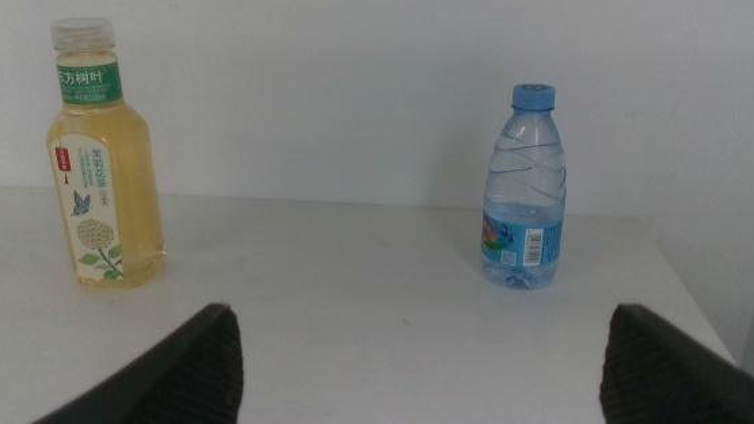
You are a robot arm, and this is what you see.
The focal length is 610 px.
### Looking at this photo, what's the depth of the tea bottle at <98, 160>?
I'd say 44.5 centimeters.

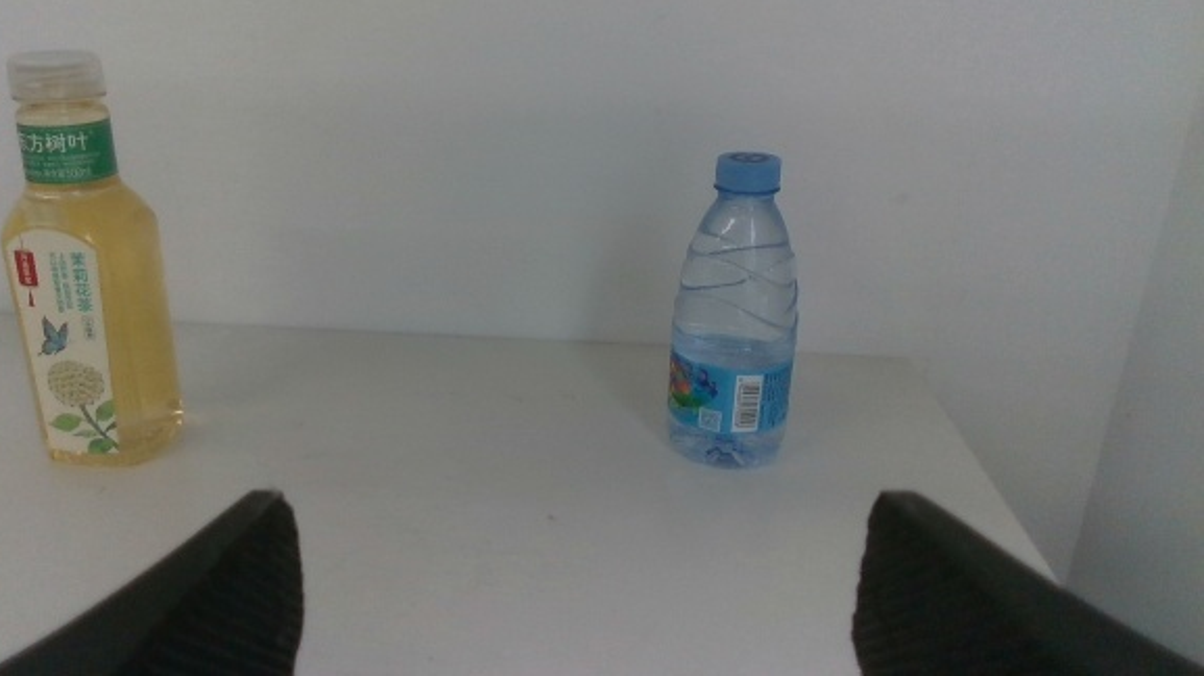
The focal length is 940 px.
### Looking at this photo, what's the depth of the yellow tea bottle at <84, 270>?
I'd say 44.6 centimeters.

